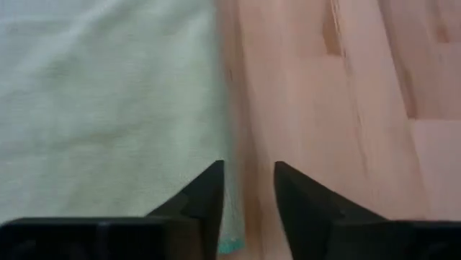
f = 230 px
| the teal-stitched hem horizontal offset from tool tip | 12 mm left. |
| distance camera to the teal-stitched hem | 140 mm. |
